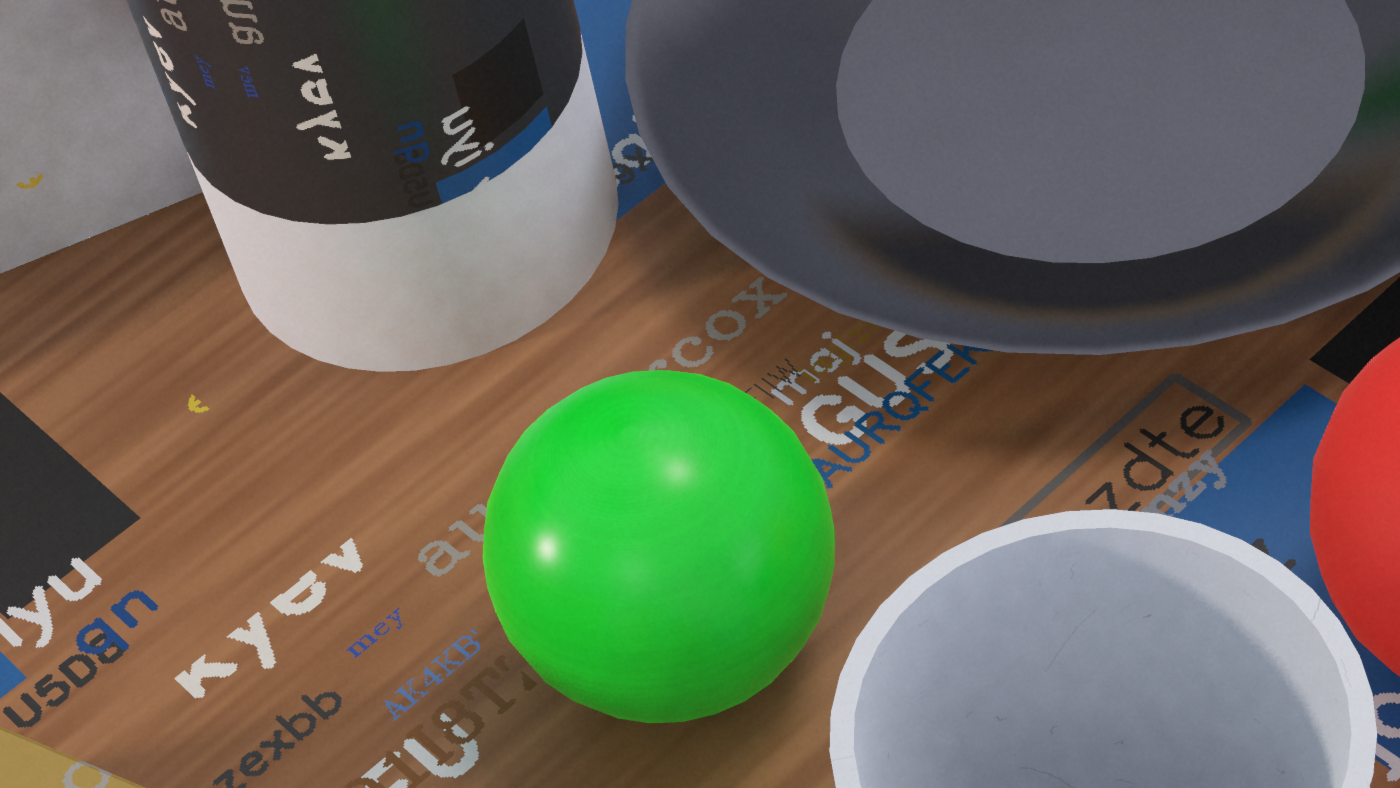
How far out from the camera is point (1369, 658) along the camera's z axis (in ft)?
1.49

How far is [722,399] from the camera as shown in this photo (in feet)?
1.46

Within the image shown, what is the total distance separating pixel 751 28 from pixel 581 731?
158 millimetres

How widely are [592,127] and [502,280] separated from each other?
34 millimetres

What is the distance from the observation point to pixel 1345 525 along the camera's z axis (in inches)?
16.62

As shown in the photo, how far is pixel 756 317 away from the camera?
1.717 feet

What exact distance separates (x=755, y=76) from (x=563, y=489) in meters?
0.14

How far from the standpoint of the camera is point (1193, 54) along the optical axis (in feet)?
1.79

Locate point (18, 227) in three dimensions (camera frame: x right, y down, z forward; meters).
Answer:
(-0.134, -0.033, 0.553)

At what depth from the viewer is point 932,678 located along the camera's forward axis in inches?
14.70

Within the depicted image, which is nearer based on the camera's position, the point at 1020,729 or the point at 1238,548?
the point at 1238,548

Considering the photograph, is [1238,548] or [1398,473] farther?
[1398,473]

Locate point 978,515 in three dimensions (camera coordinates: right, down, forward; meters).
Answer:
(0.048, 0.021, 0.486)

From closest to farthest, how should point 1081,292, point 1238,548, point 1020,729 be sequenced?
point 1238,548
point 1020,729
point 1081,292

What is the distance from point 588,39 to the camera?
0.58 meters

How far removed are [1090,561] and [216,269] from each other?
238 millimetres

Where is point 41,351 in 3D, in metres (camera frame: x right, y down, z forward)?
(-0.127, -0.008, 0.545)

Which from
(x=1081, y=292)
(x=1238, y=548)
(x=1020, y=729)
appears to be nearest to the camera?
(x=1238, y=548)

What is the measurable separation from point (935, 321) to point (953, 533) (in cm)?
3.7

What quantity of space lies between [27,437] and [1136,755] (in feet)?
0.77

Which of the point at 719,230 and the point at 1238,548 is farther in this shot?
the point at 719,230

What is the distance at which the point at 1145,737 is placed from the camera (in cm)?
39.3

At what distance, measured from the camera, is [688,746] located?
46.4 centimetres
